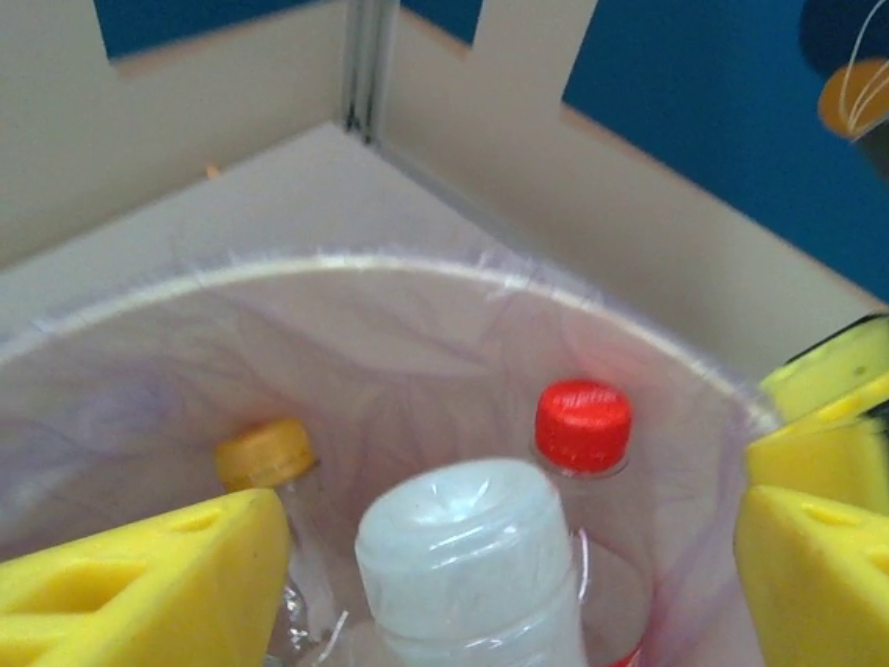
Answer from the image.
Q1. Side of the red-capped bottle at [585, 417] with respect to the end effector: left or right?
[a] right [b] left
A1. [a] right

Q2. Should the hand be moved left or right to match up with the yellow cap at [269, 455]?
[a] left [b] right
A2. [a] left

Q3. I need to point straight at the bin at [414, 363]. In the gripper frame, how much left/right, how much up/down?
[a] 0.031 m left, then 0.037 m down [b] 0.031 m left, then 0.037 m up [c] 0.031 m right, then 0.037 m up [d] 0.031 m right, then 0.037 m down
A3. [a] 0.031 m left, then 0.037 m down

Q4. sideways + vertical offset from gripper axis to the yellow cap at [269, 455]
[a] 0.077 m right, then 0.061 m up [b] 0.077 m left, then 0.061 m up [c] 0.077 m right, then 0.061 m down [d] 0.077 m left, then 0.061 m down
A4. [d] 0.077 m left, then 0.061 m down

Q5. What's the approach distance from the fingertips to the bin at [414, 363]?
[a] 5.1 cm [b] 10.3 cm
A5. [b] 10.3 cm

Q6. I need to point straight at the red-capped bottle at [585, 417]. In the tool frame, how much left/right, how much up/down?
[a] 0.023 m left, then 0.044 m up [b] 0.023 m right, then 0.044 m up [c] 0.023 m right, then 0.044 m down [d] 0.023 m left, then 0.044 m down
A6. [c] 0.023 m right, then 0.044 m down

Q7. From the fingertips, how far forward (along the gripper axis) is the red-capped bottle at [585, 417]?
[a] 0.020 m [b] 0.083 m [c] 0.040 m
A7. [b] 0.083 m

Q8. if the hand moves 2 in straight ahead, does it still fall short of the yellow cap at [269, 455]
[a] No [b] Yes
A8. [b] Yes

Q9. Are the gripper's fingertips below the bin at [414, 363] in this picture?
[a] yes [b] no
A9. [a] yes

